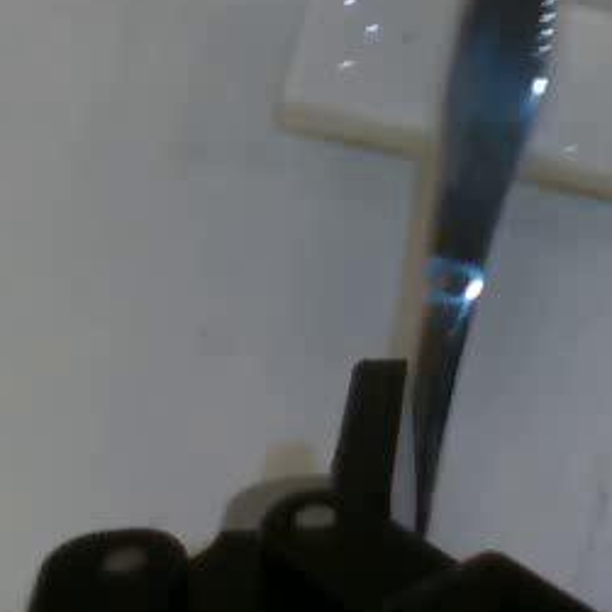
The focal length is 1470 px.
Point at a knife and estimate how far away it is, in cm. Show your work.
Location: (496, 86)
Endpoints: (442, 105), (530, 124)
Size in the image = sqrt((530 - 442)^2 + (124 - 105)^2) = 90 px
Real size ≈ 1.7 cm
Distance = focal length * real size / size in the image = 1470 * 1.7 / 90 = 27.8 cm
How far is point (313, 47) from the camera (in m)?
0.277
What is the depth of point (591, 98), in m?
0.268
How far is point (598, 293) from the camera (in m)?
0.273
